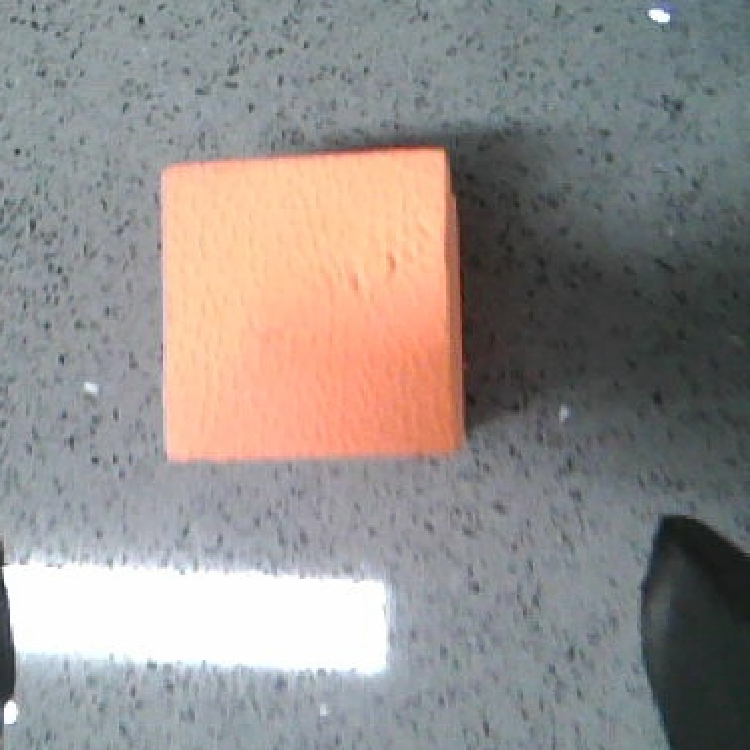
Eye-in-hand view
Operator: TCP to the orange cube near 312,272, side/vertical/depth components? Roughly is fine.
Robot: left by 0 in, up by 0 in, forward by 4 in
